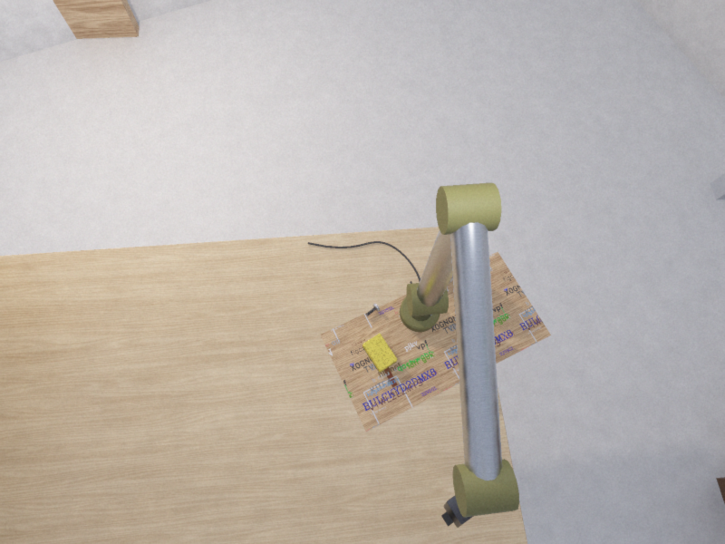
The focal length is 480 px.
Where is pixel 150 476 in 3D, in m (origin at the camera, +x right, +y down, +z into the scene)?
(-0.526, 0.508, 1.199)

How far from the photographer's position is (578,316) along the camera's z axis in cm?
219.2

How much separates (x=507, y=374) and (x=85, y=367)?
158.8 centimetres

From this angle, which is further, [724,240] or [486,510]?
[724,240]

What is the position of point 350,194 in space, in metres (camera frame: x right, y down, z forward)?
(-0.060, -0.380, 2.365)

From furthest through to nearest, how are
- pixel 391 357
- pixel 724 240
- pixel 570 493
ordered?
pixel 724 240
pixel 570 493
pixel 391 357

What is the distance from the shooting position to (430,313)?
123.6cm

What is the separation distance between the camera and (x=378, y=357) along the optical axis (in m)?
1.301

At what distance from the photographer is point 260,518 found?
1.177 m

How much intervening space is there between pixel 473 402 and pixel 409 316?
0.525 m

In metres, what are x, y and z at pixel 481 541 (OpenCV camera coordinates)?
(0.292, 0.660, 1.181)

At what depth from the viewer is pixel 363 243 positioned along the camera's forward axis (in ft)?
4.754

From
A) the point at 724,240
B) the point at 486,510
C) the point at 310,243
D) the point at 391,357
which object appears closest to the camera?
the point at 486,510

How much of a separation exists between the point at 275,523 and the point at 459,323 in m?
0.729

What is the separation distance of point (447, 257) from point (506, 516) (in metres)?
0.709

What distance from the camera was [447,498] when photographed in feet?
3.979

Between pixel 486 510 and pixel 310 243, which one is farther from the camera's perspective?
pixel 310 243

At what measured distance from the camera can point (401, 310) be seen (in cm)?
134.8

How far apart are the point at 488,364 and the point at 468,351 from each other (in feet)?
0.127

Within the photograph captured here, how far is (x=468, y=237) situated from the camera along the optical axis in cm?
82.4

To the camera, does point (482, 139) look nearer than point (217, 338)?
No

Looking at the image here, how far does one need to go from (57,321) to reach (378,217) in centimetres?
141.4

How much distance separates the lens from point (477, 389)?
82.7cm
